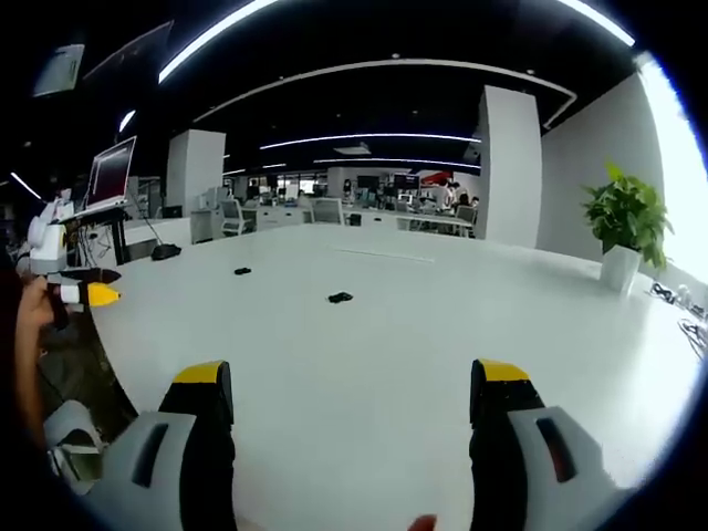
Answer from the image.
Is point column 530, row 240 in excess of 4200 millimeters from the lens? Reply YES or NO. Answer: NO
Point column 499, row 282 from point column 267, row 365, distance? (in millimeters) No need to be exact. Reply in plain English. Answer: ~506 millimeters
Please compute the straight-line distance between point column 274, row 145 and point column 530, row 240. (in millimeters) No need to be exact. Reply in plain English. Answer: ~5334 millimeters
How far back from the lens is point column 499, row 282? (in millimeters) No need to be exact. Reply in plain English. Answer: Depth: 467 millimeters.
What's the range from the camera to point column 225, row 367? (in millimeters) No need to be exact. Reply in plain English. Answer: It's about 97 millimeters away.
